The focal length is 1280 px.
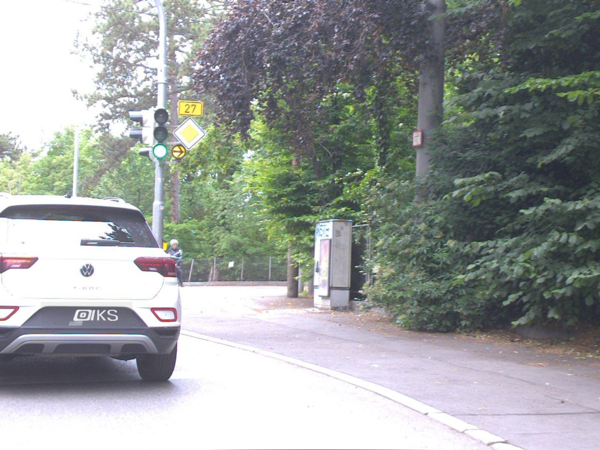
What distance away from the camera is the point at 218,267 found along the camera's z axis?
61.6 m

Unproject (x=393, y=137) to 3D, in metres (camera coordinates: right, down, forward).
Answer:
(1.39, -1.29, 19.17)

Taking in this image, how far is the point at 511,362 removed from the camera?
502 inches

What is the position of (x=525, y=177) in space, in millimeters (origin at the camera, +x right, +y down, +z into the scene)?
(2485, -522, 14140)

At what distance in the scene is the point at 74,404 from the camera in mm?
9842

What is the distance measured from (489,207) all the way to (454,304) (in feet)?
6.09

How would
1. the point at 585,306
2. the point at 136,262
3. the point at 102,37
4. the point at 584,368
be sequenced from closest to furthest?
the point at 136,262, the point at 584,368, the point at 585,306, the point at 102,37

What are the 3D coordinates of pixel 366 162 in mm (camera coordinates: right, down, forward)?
(1131, -1066, 21942)

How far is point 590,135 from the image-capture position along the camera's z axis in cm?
1306

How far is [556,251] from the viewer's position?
12.7 meters

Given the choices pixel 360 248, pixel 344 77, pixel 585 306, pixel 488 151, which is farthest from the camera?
pixel 360 248

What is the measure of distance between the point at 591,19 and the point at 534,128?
4.45 feet

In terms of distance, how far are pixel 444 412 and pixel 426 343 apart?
5.23 metres

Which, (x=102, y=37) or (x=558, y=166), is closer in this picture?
(x=558, y=166)

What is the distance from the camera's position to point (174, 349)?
9.75 metres

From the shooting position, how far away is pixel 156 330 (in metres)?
9.74

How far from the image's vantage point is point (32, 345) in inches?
370

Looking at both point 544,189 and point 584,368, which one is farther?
point 544,189

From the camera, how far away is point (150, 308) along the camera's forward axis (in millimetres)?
9716

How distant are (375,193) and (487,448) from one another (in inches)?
418

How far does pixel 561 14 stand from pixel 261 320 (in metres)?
6.69

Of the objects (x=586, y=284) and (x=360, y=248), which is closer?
(x=586, y=284)

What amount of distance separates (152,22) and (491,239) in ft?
142
